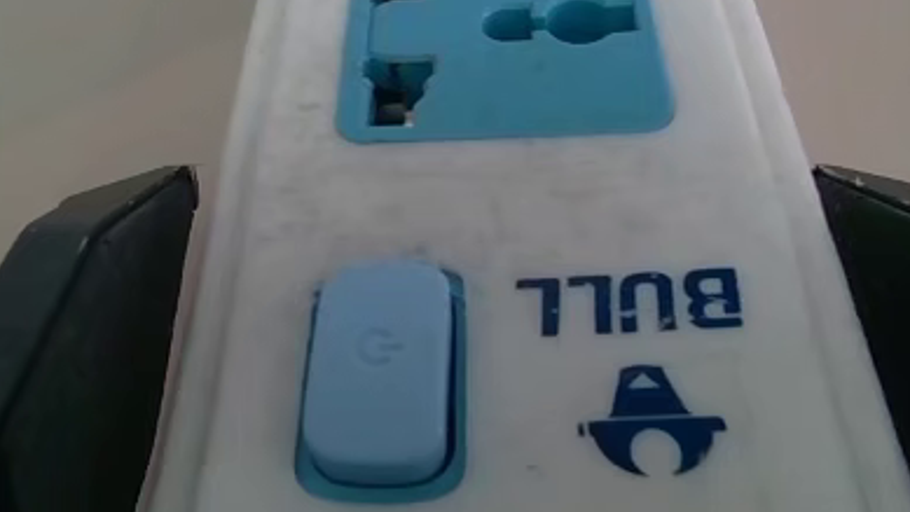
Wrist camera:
1. If the arm was aimed at the power strip @ (x=525, y=386) but stopped at the blue switch @ (x=384, y=384), on which side of its target did it miss, left or right?
left
2. If the arm carries something sideways from the power strip @ (x=525, y=386) to the blue switch @ (x=384, y=384), which direction does it move across the picture, right or left?
left
